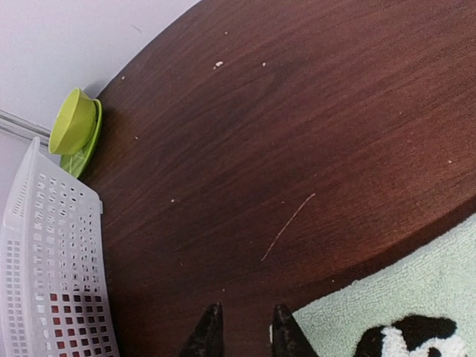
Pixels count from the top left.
Looking at the white basket at (55,315), would the mint towel at (427,289) have to come closer to the camera or go farther from it to end up there?

farther

Imagine someone sliding the mint towel at (427,289) over to the white basket at (55,315). Right or left, in the image?

left

